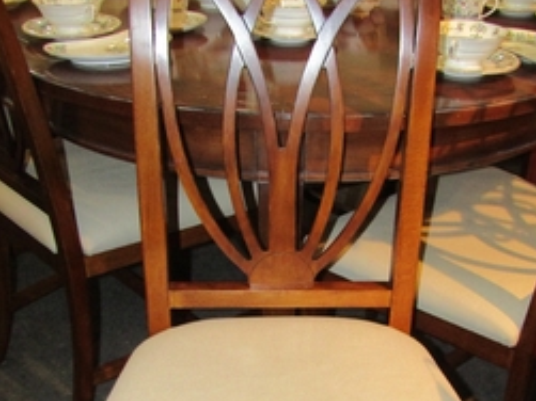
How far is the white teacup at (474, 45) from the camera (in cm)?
117.2
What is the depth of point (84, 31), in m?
1.287
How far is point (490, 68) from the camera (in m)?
1.177
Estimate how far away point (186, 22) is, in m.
1.333
